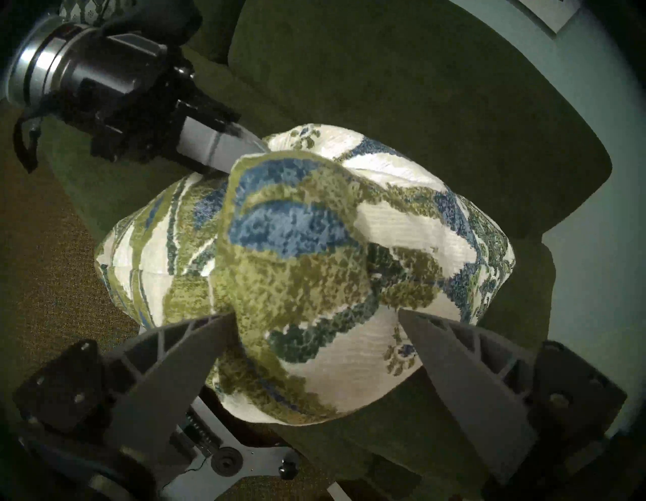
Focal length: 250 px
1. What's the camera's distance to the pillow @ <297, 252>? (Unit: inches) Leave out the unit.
4.0
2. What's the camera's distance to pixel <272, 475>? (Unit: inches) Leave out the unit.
26.8
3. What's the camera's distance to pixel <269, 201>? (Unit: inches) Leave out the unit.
4.0
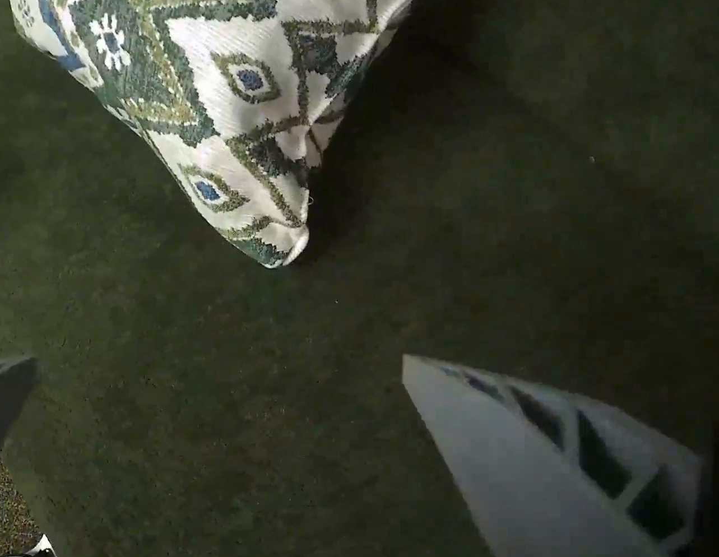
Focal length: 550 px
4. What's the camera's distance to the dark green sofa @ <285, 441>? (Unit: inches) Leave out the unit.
15.6
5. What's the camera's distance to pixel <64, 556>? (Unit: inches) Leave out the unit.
15.1
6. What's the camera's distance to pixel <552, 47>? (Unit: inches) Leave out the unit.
17.9
